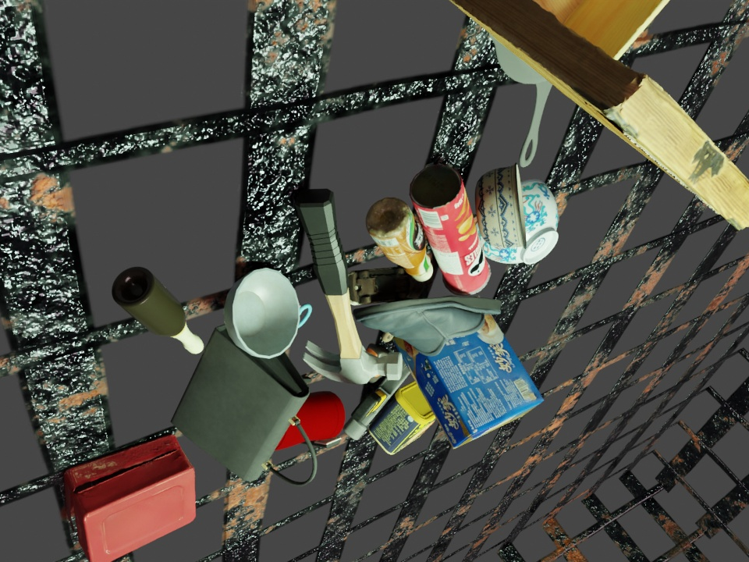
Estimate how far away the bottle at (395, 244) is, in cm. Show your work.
Edges: (378, 200), (427, 281)
Physical size across the view ≈ 12.4 cm
Apparent size = √((427 − 378)² + (281 − 200)²) = 95 px
Focal length ≈ 720 px
Distance = focal length × physical size / apparent size = 720 × 12.4 / 95 = 94.0 cm
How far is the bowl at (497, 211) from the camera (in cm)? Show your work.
Edges: (495, 168), (505, 248)
Physical size across the view ≈ 10.8 cm
Apparent size = √((505 − 495)² + (248 − 168)²) = 81 px
Distance = focal length × physical size / apparent size = 720 × 10.8 / 81 = 96.0 cm
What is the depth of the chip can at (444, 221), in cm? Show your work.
Edges: (428, 164), (471, 294)
Physical size across the view ≈ 18.6 cm
Apparent size = √((471 − 428)² + (294 − 164)²) = 137 px
Distance = focal length × physical size / apparent size = 720 × 18.6 / 137 = 97.8 cm
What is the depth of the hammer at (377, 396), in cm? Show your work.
Edges: (404, 363), (348, 437)
Physical size across the view ≈ 14.4 cm
Apparent size = √((404 − 348)² + (437 − 363)²) = 93 px
Distance = focal length × physical size / apparent size = 720 × 14.4 / 93 = 111.5 cm
